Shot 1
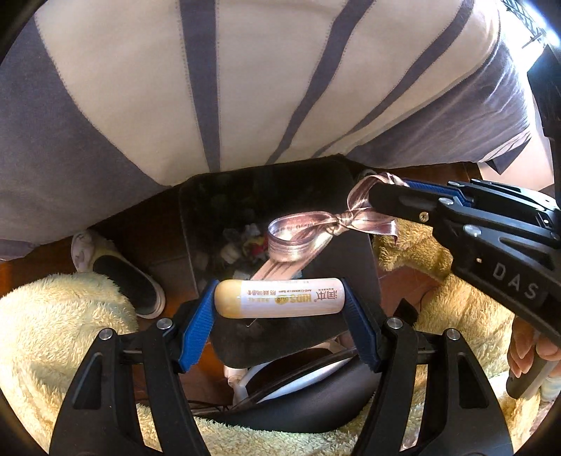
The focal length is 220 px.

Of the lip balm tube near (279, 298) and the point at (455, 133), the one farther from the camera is the point at (455, 133).
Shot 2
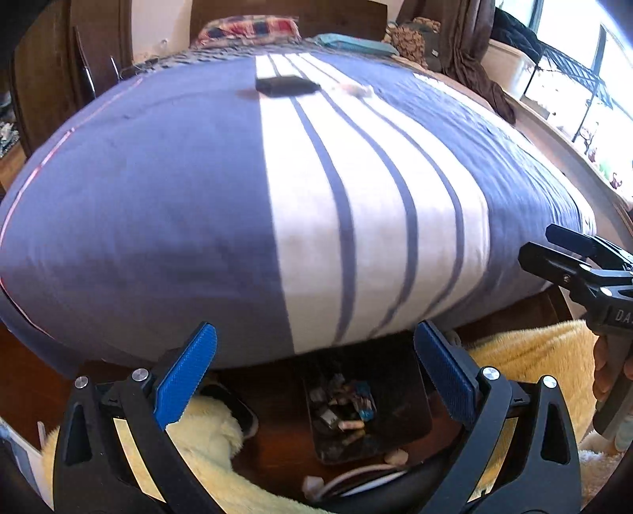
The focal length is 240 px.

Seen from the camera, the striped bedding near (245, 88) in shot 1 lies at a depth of 7.7 centimeters.
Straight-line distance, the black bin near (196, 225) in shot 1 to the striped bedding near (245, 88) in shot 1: 14.3 centimeters.
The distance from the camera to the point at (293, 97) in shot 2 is 29.8 centimeters.
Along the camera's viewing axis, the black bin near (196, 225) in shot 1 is 19.2 centimeters out.
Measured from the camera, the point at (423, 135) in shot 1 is 16.7 centimeters away.
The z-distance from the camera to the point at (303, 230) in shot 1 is 12.8 centimeters.
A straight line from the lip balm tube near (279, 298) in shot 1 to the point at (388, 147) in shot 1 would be 19.2 centimeters long.
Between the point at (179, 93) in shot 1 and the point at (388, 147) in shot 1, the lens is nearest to the point at (179, 93) in shot 1.
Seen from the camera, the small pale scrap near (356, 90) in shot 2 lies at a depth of 32.5 centimeters.
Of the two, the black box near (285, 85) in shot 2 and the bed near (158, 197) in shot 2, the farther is the black box.
